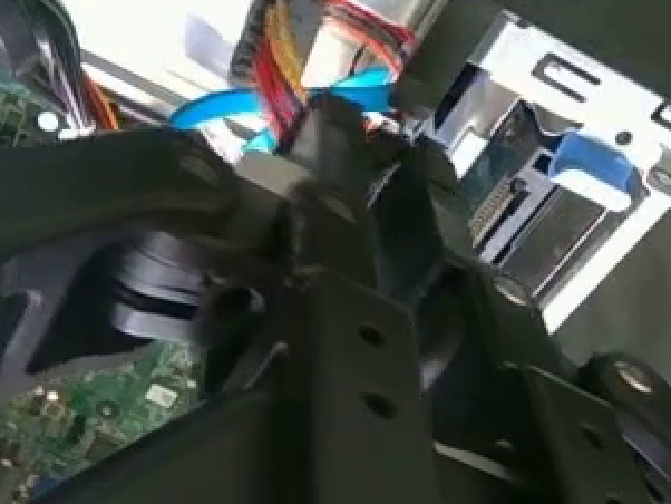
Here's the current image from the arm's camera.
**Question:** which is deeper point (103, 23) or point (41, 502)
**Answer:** Point (103, 23).

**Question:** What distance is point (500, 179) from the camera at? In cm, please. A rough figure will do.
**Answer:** 19 cm.

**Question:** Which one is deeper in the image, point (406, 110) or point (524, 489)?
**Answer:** Point (406, 110).

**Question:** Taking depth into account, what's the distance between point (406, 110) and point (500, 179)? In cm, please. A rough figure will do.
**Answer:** 4 cm.

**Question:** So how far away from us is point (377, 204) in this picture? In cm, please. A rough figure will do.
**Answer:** 16 cm.

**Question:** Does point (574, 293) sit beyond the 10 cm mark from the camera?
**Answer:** Yep.

